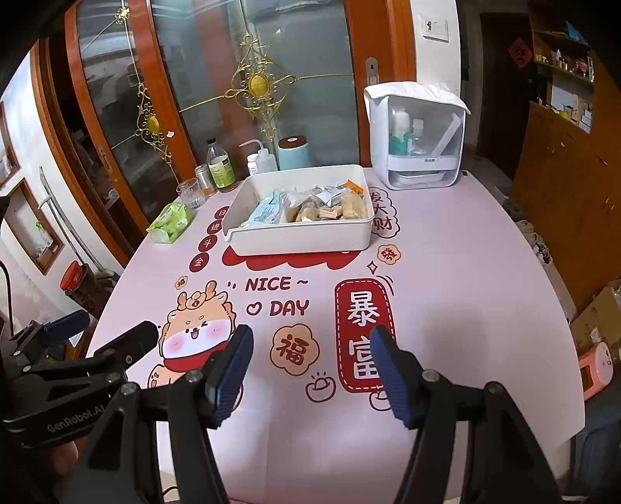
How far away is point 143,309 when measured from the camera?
1.489ft

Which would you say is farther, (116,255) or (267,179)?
(116,255)

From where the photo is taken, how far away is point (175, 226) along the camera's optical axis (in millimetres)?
615

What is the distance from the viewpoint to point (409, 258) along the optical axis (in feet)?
1.482

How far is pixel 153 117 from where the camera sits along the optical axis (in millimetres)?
615

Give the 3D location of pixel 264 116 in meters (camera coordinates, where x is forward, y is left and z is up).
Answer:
(0.646, 0.152, 0.486)

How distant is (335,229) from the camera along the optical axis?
17.09 inches

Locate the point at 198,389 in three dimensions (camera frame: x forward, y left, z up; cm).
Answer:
(6.8, 3.9, -4.3)

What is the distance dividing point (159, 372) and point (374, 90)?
77.1 cm

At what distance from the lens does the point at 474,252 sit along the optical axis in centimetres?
43.7

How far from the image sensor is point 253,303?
0.431 meters

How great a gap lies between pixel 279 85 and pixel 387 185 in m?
0.457

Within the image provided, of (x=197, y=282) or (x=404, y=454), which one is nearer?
(x=404, y=454)

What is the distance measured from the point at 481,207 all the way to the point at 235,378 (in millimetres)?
719

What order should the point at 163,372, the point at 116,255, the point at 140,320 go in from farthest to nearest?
the point at 116,255, the point at 140,320, the point at 163,372

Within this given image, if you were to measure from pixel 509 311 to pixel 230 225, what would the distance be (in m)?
0.613

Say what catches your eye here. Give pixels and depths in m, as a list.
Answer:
- snacks (307, 206): 0.499 m

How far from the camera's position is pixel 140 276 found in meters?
0.534
